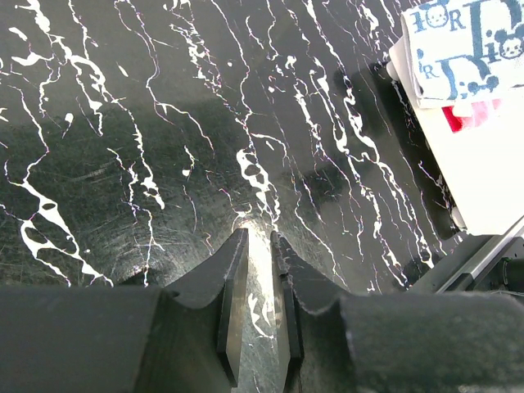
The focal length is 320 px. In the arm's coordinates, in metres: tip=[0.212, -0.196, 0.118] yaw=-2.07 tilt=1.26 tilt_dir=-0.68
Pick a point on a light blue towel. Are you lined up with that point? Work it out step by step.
Light blue towel: at (464, 44)
Where the gripper would land if lowered vertically: (187, 268)
Error right in the picture ≈ 0.272 m
Error up in the picture ≈ 0.267 m
Picture right, in the arm's axes = (cos(yaw), sin(yaw)) = (cos(-2.07), sin(-2.07)) = (-0.479, -0.878)
Picture up, in the arm's axes = (-sin(yaw), cos(yaw)) = (0.878, -0.479)
Move = error right × picture right + error up × picture up = 0.272 × (-0.479, -0.878) + 0.267 × (0.878, -0.479) = (0.104, -0.367) m
Target = tip + move = (0.212, -0.196) + (0.104, -0.367) = (0.316, -0.563) m
Distance to move = √(0.104² + (-0.367)²) = 0.381 m
Lined up (within 0.02 m)? 0.381 ≥ 0.02, so no
